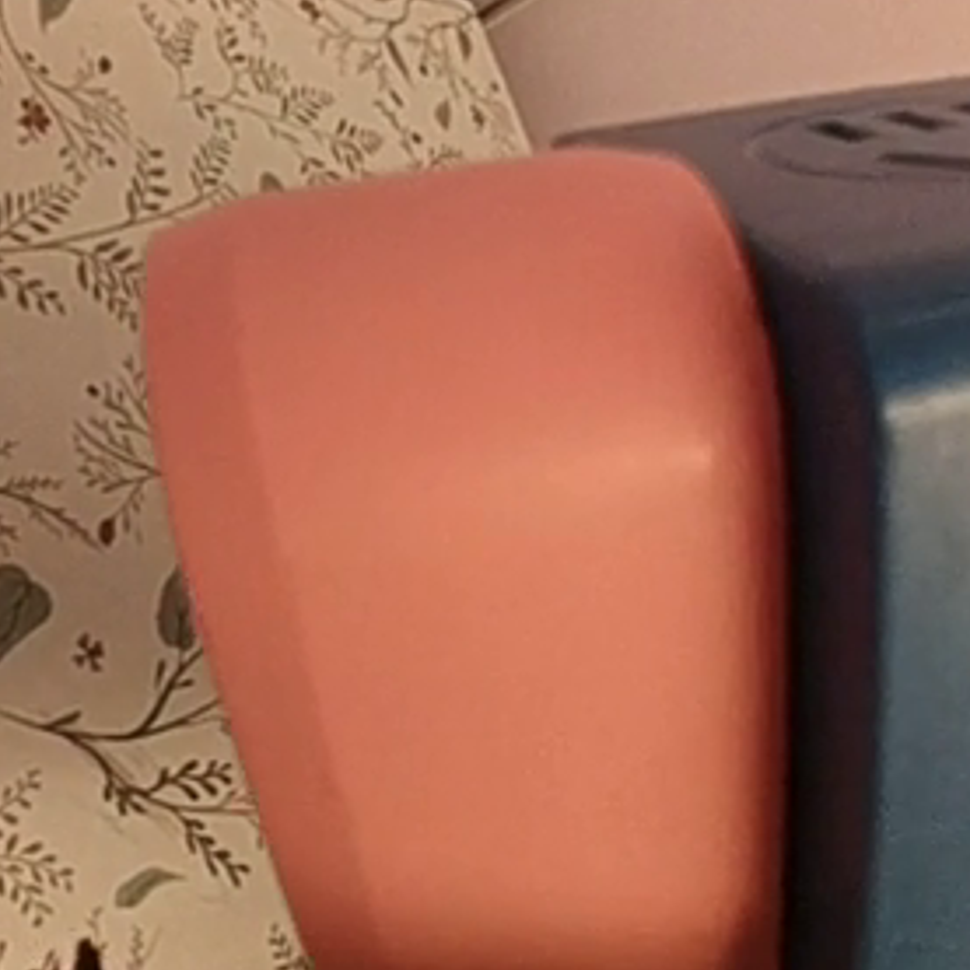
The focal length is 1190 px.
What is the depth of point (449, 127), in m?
0.63
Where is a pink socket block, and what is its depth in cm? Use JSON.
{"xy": [463, 400], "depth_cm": 5.2}
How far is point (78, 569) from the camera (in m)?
0.31
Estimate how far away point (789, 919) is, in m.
0.07
